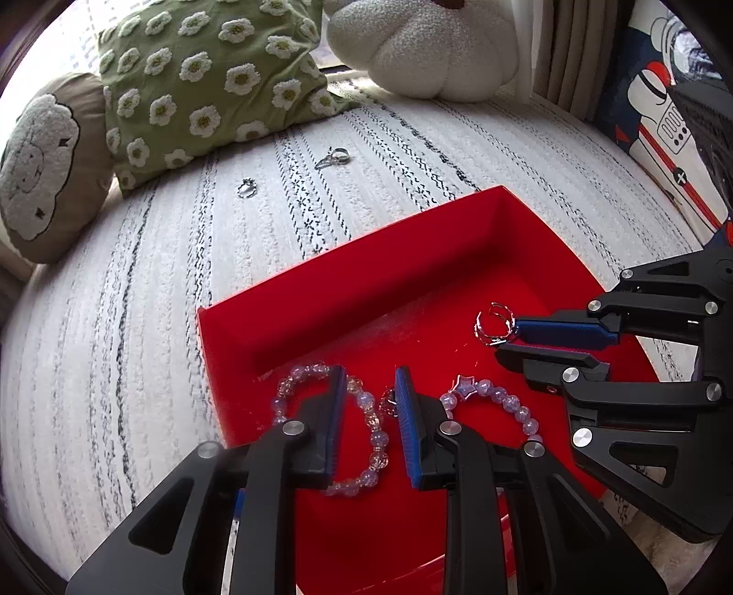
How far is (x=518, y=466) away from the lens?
0.062 metres

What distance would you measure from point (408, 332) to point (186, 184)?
339 millimetres

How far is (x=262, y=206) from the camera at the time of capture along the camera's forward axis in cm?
24.6

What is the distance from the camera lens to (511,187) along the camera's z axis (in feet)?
0.789

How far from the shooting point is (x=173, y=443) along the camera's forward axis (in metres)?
0.143

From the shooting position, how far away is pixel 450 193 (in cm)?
23.8

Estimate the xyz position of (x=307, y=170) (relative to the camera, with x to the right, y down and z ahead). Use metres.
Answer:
(-0.061, -0.141, 0.270)

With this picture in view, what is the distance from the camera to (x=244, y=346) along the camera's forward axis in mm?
160

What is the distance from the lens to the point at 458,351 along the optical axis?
162 mm

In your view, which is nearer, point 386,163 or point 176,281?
point 176,281

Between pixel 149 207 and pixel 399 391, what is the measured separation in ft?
1.274

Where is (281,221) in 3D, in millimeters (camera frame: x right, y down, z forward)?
(-73, -72, 233)

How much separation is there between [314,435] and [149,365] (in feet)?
0.604

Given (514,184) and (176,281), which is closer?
(176,281)

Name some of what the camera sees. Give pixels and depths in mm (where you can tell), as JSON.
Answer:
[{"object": "star bead", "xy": [465, 387], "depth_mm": 145}, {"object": "green flowered pillow", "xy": [206, 77]}, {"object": "small ring", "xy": [390, 403]}, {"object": "white pumpkin cushion", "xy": [422, 46]}, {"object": "pale purple bead bracelet", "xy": [374, 439]}, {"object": "red tray", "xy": [366, 256], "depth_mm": 155}]

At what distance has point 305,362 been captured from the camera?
166 millimetres

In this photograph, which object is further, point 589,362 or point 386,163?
point 386,163

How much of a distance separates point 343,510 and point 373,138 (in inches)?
14.03
